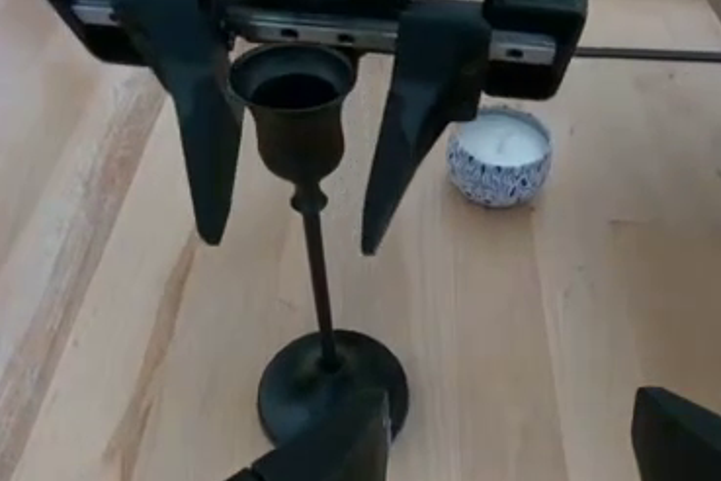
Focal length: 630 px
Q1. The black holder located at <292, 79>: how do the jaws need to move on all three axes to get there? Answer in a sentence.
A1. The arm brings its fingertips to the black holder located at <292, 79> by translating the gripper 52 mm to the left, 53 mm up and 81 mm forward.

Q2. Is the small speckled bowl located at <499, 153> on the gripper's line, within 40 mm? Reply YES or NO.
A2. YES

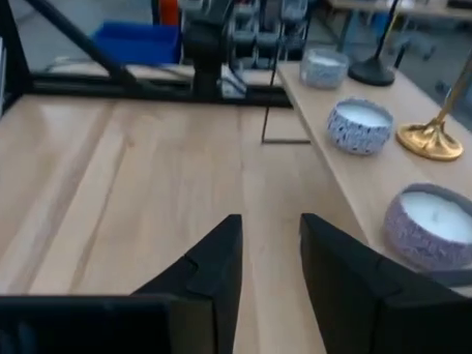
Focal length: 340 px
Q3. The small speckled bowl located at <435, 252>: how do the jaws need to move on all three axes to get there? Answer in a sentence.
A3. The arm brings its fingertips to the small speckled bowl located at <435, 252> by translating the gripper 113 mm to the right, 66 mm down and 82 mm forward.

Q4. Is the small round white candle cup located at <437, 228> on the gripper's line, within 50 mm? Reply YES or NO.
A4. NO

